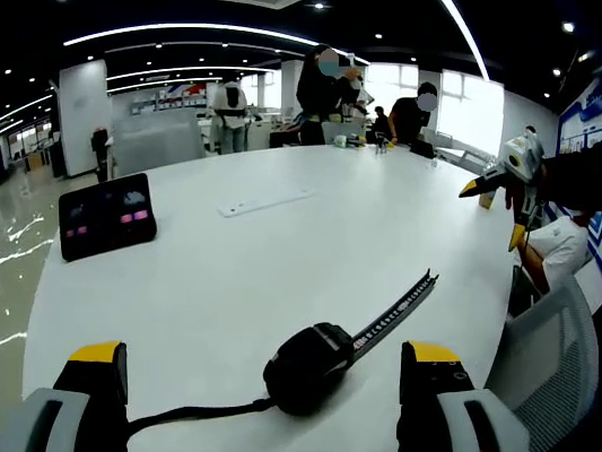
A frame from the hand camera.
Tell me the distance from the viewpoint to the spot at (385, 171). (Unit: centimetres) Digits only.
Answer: 104.3
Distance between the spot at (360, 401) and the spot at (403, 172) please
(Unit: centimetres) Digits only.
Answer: 108.0
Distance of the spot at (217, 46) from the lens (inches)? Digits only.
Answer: 172.4
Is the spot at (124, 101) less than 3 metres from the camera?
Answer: Nope.
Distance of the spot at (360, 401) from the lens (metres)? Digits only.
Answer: 0.198
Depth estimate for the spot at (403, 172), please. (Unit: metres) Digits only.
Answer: 1.079
